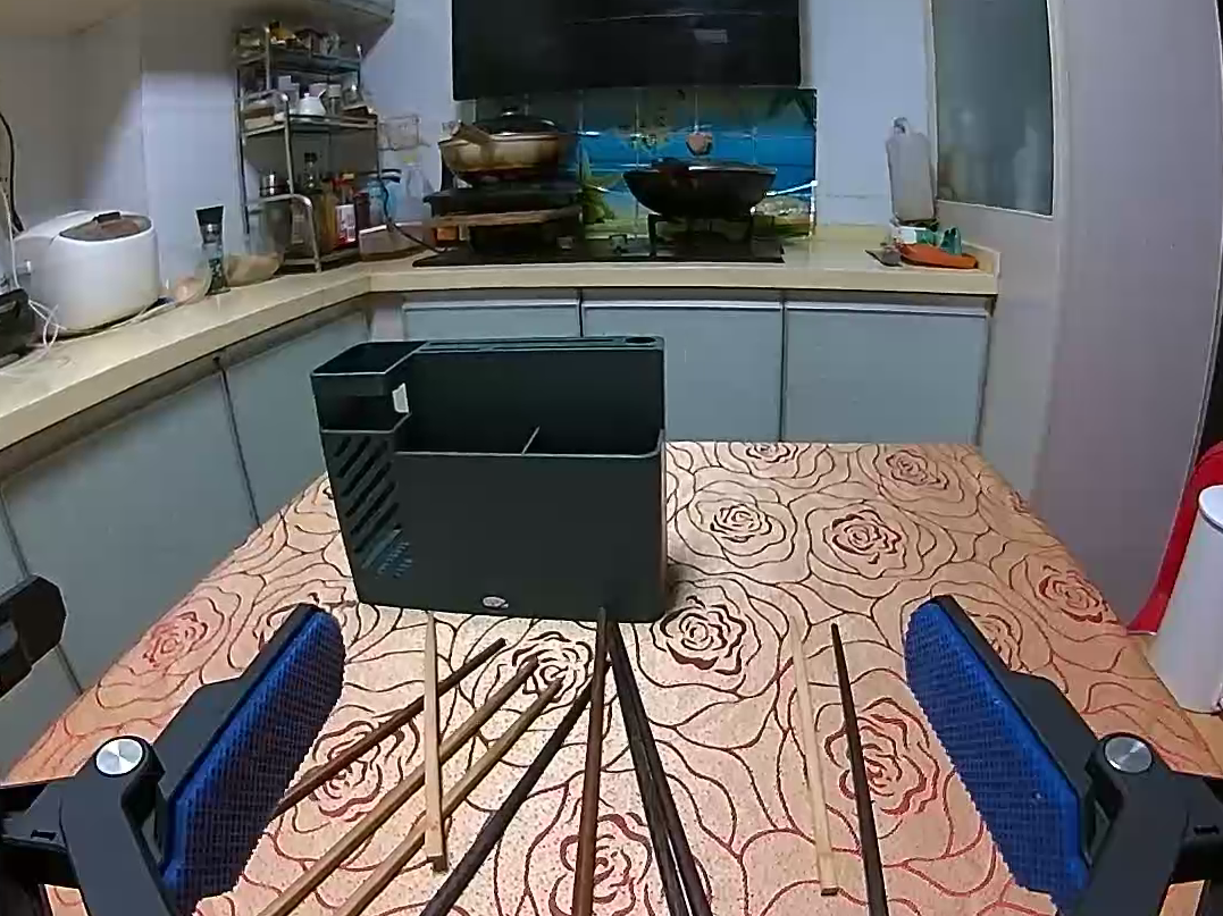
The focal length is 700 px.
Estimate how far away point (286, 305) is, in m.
1.054
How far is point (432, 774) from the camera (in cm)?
30.0
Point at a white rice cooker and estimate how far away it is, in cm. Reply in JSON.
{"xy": [84, 263], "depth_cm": 90.1}
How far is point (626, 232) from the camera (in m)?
1.622
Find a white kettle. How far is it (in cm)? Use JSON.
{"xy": [1207, 627], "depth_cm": 51.9}
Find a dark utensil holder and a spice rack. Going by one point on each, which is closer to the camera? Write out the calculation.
Dark utensil holder: at (494, 478), depth: about 39.7 cm
Spice rack: at (279, 64), depth: about 132.7 cm
Compare the depths: 39.7 < 132.7
Closer: dark utensil holder
